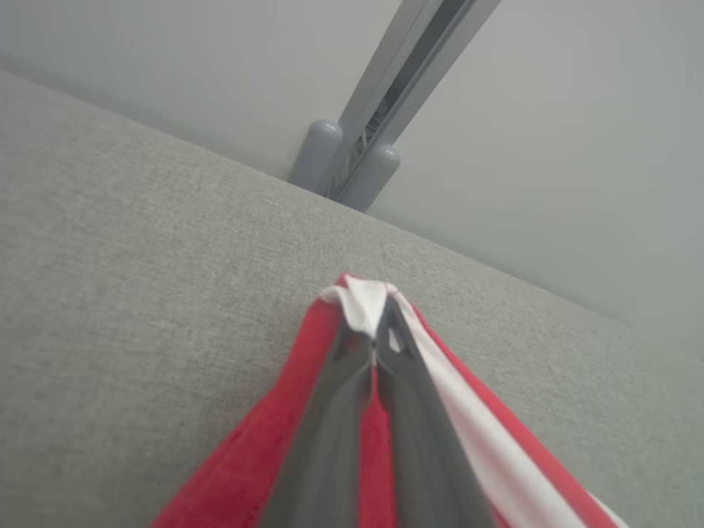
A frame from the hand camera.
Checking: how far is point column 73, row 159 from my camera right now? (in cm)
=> The camera is 14.6cm from point column 73, row 159.
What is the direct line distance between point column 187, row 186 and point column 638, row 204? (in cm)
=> About 49.0cm apart.
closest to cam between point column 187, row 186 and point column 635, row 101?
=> Going with point column 187, row 186.
